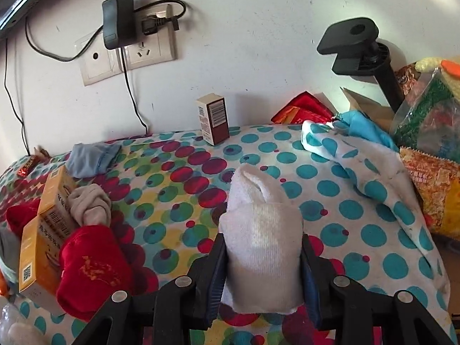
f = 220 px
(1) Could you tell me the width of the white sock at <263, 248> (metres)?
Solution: 0.036 metres.
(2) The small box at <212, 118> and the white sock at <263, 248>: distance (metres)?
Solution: 0.211 metres.
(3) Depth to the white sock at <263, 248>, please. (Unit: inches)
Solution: 3.7 inches.
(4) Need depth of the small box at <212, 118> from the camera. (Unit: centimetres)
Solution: 26.1 centimetres.
